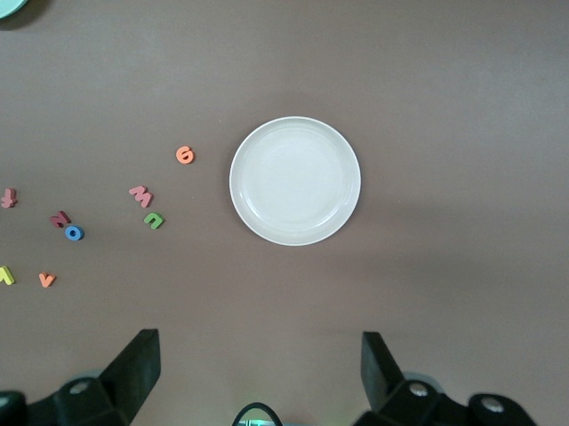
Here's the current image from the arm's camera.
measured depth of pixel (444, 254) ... 575 millimeters
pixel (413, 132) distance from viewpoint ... 524 millimeters
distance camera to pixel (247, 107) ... 518 millimeters
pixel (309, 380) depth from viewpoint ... 646 millimeters
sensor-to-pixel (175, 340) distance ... 629 millimeters
